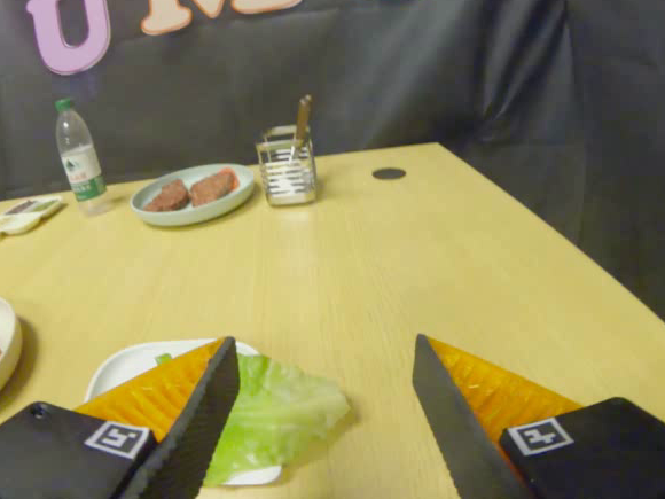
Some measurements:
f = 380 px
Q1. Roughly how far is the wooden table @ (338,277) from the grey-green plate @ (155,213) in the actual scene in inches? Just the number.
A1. 12.4

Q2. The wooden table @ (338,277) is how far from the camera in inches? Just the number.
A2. 15.3

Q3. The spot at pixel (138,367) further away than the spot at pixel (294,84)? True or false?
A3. false

